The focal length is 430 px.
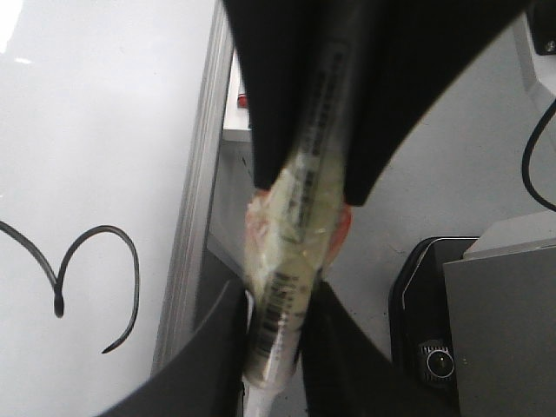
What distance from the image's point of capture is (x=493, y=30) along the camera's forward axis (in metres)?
0.07

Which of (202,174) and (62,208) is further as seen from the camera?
(202,174)

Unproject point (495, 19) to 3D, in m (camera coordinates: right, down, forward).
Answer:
(0.032, -0.025, 0.064)

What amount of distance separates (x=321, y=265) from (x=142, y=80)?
193 mm

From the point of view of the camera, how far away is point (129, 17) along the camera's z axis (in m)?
0.25

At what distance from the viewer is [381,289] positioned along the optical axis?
1.05m

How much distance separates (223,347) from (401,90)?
0.06 metres

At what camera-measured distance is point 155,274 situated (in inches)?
9.25

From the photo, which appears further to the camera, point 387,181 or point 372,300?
point 387,181

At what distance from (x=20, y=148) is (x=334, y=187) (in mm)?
166

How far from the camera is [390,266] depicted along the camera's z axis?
42.03 inches

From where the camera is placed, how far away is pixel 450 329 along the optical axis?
82.2 cm

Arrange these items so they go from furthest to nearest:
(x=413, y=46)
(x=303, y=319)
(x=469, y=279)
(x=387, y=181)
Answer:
1. (x=387, y=181)
2. (x=469, y=279)
3. (x=303, y=319)
4. (x=413, y=46)

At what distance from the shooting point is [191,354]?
7.7 cm

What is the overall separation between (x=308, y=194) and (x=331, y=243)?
0.68 inches

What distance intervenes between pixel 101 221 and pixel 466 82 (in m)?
1.24

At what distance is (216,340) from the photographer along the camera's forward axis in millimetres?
82

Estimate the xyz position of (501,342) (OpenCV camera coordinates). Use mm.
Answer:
(339, 230, 657)

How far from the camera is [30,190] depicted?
196 mm

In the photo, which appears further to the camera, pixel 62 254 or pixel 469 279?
pixel 469 279

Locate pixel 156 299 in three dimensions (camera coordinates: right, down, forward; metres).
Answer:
(-0.066, 0.059, 0.233)

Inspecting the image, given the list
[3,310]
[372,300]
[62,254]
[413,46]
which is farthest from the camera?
[372,300]

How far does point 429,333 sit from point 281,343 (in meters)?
0.83
